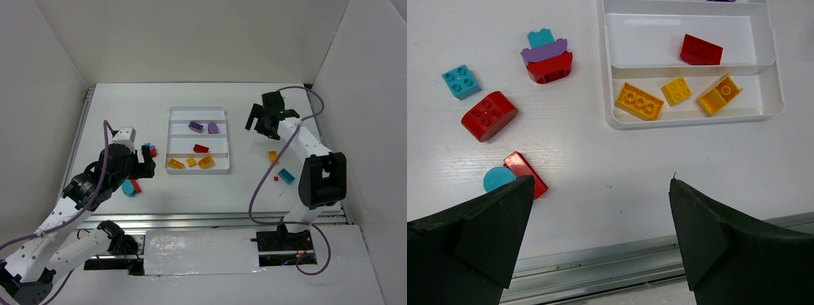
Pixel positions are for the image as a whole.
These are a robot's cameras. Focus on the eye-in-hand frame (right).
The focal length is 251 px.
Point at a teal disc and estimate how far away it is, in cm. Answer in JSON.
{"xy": [498, 179], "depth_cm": 30.3}
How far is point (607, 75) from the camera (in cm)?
33.6
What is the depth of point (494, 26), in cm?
34.4
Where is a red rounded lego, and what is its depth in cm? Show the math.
Position in the image: (488, 115)
Opposite edges: (471, 133), (507, 100)
Size in pixels = sqrt((507 - 471)**2 + (133 - 100)**2) = 49 px
Physical size ~ 6.0 cm
Distance = focal length * physical size / size in pixels = 251 * 6.0 / 49 = 30.7 cm
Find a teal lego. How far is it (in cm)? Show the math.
Position in the image: (460, 81)
Opposite edges: (450, 89), (473, 75)
Size in pixels = sqrt((473 - 450)**2 + (89 - 75)**2) = 27 px
Physical size ~ 3.3 cm
Distance = focal length * physical size / size in pixels = 251 * 3.3 / 27 = 30.7 cm
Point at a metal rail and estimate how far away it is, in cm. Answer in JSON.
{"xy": [617, 267], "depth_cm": 36.1}
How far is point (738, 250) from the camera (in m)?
0.069
